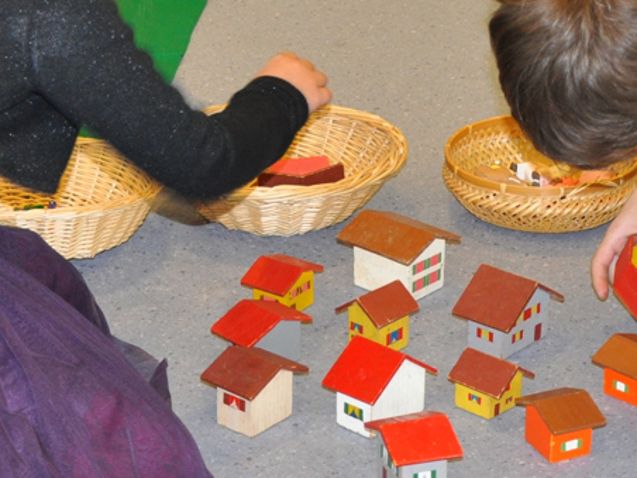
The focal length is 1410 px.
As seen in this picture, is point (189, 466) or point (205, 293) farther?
point (205, 293)

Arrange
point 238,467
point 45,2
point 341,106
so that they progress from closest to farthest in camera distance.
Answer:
point 45,2, point 238,467, point 341,106

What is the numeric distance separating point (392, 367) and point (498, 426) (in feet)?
0.43

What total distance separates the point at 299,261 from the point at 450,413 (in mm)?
253

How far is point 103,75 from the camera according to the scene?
3.65 ft

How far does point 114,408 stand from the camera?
123 centimetres

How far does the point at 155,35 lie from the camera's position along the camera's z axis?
224 centimetres

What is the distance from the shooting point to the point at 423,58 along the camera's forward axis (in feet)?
7.14

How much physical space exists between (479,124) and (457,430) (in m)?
0.55

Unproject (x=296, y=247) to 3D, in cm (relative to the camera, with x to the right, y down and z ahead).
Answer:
(-3, 1, 171)

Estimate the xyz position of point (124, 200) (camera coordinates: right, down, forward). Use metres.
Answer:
(-0.22, -0.04, 1.60)

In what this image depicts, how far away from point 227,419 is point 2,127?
1.34 ft

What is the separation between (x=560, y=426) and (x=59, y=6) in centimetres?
61

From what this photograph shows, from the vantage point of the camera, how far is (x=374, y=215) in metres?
1.62

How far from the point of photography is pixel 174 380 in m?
1.48

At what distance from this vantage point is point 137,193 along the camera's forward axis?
1639 mm

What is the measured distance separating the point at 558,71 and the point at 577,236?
61 centimetres

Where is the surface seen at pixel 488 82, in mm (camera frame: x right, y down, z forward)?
(251, -232, 2113)

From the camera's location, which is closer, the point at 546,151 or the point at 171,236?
the point at 546,151

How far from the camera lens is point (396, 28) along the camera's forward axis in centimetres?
227

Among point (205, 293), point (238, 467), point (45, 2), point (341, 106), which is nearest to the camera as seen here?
point (45, 2)

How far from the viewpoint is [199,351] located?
1.53 m
